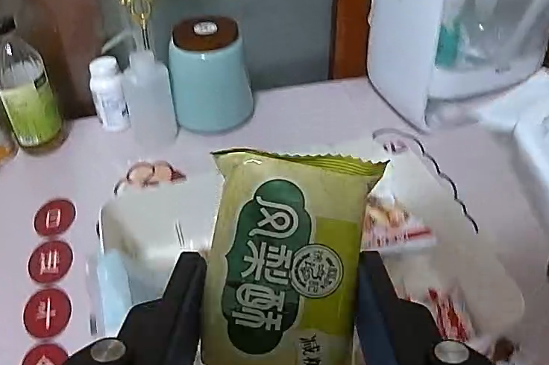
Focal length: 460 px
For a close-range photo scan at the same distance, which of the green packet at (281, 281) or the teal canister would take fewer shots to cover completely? The green packet
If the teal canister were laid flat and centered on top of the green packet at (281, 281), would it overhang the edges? Yes
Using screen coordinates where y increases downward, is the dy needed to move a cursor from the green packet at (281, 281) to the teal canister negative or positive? Negative
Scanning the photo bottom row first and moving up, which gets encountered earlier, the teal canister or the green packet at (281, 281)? The green packet
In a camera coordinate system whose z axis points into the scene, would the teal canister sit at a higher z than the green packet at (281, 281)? Yes
